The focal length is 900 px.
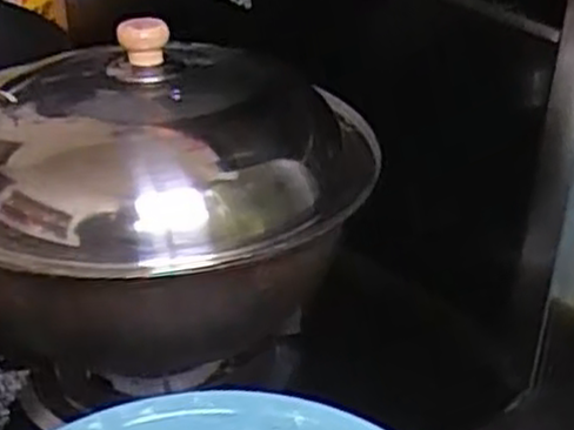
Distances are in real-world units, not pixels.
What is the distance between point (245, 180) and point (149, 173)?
0.062 m

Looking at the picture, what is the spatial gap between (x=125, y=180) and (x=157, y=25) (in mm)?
129

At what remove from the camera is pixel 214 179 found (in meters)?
0.596

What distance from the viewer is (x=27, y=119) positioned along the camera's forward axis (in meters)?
0.669

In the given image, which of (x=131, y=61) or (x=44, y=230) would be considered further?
(x=131, y=61)

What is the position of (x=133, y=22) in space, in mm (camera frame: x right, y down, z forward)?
(-107, -135, 648)

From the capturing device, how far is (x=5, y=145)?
2.139ft

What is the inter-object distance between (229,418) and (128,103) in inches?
9.31

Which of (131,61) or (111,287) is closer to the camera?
(111,287)

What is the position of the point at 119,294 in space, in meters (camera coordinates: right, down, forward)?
(-0.102, 0.048, 0.561)

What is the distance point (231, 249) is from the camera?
577 mm

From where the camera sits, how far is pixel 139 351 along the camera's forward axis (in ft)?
2.079

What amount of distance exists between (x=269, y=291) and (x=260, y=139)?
10.8 centimetres

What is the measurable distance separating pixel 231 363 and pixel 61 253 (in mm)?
222

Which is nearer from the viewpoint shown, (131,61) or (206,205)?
(206,205)

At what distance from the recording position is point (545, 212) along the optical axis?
811mm

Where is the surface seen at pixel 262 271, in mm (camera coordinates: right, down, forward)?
(-15, 37, 592)

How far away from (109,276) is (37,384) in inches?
10.38

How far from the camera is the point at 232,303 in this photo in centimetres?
60.0

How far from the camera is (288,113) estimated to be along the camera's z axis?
66.1 cm

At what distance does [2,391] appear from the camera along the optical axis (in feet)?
2.349
